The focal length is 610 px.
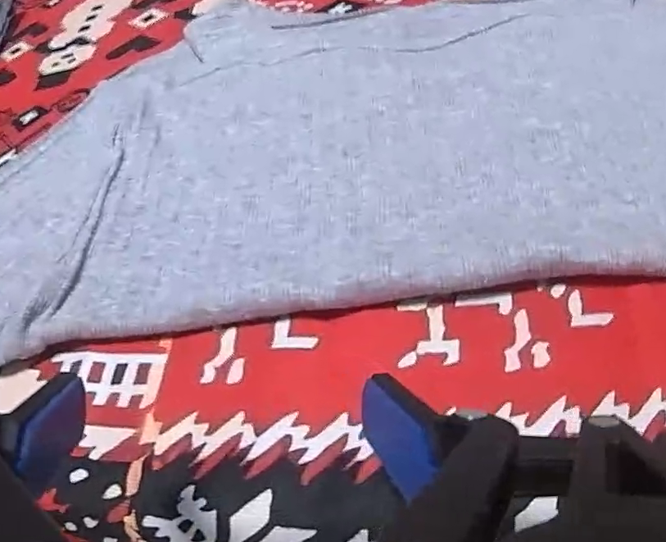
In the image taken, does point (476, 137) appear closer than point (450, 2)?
Yes

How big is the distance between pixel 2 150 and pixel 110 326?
0.195 m

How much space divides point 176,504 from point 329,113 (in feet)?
0.643

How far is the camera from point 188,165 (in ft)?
0.982

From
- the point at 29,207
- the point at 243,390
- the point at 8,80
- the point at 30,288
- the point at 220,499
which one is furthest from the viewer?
the point at 8,80

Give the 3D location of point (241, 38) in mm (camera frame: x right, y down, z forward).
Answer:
(-52, -139, 344)

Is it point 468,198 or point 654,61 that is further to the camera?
point 654,61

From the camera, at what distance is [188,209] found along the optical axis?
281mm

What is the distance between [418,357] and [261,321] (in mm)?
66

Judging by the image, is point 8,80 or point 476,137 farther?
point 8,80

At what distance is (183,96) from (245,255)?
132 millimetres

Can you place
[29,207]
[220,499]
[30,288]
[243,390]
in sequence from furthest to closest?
[29,207]
[30,288]
[243,390]
[220,499]

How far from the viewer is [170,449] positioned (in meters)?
0.214

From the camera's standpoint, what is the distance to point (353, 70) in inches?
12.29

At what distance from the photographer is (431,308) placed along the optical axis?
23.4cm

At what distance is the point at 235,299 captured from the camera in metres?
0.243

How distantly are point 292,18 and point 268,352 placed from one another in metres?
0.227

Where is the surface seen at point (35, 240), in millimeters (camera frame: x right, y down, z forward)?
(-153, -15, 289)

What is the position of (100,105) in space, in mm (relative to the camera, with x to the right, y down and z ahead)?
(-142, -103, 346)

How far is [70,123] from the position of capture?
13.62 inches

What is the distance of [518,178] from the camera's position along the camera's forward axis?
0.253 meters

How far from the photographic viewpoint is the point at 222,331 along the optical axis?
244mm

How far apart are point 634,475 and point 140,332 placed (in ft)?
0.682
